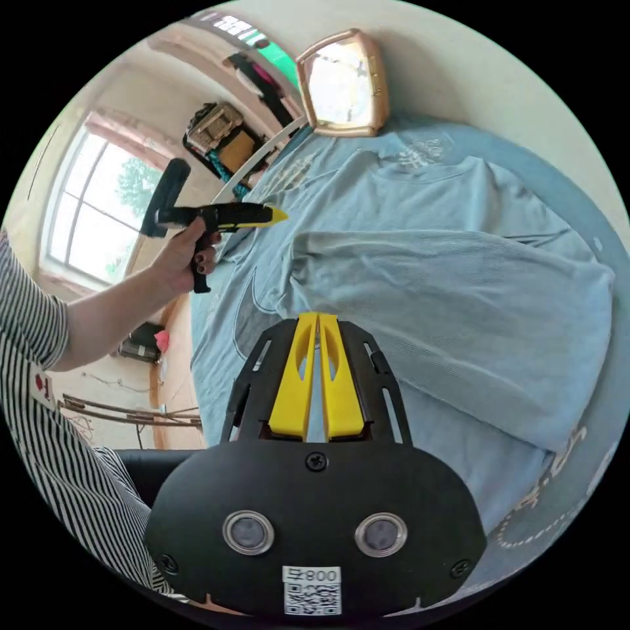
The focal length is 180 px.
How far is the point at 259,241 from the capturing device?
46.9 cm

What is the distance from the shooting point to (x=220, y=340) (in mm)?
443

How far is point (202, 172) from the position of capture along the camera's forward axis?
197.1cm

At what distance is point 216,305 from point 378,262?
1.486 ft

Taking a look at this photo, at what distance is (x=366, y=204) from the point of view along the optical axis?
0.300 m

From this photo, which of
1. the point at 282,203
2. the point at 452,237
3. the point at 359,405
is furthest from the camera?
the point at 282,203

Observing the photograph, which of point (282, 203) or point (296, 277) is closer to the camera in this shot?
point (296, 277)

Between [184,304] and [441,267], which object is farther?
[184,304]

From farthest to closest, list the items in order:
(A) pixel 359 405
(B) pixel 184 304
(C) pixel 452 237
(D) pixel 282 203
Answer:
(B) pixel 184 304, (D) pixel 282 203, (C) pixel 452 237, (A) pixel 359 405

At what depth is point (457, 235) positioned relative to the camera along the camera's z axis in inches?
7.69

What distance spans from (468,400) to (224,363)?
47.6 cm

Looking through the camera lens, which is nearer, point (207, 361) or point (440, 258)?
point (440, 258)

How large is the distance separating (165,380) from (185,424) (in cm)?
226.0

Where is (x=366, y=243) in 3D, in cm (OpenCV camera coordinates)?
(8.2, -12.6, 27.8)

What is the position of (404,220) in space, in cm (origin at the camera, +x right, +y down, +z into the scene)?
(14.2, -16.1, 24.9)

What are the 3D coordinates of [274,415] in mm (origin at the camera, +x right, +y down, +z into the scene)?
(-16, 36, 62)

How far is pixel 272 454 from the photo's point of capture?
4.5 centimetres

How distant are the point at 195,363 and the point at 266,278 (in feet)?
1.171

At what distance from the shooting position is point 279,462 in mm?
44

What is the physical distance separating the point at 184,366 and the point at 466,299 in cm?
277.6

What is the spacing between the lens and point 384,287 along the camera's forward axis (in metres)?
0.244

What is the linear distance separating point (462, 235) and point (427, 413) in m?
0.240

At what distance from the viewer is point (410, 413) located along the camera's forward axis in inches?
7.28
